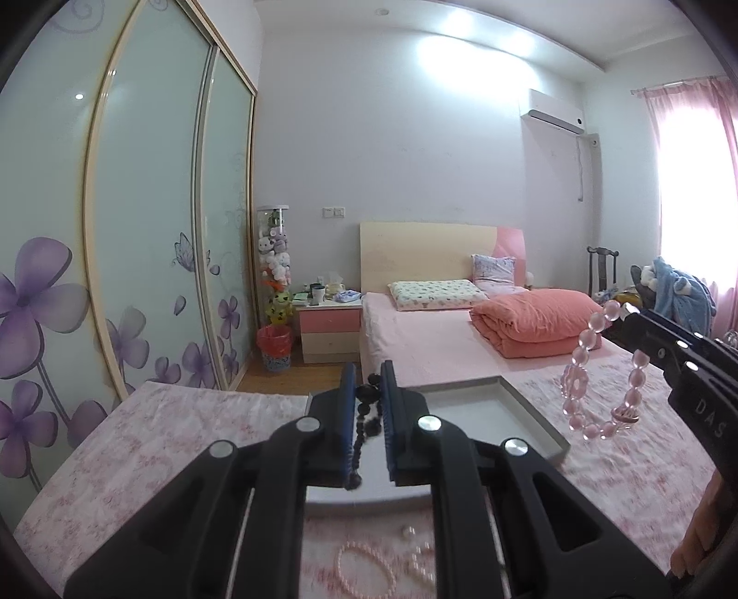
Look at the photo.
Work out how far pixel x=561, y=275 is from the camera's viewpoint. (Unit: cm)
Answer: Around 247 centimetres.
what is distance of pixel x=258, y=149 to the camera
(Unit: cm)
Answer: 197 centimetres or so.
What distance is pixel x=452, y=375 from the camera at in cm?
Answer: 109 centimetres.
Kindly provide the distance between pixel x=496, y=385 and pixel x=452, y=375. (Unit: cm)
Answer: Estimated: 68 centimetres.
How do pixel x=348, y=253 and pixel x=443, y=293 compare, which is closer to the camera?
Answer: That would be pixel x=443, y=293.
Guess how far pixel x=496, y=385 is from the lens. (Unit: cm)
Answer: It's roughly 44 centimetres from the lens.
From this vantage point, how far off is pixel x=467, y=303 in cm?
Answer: Roughly 185 centimetres from the viewpoint.
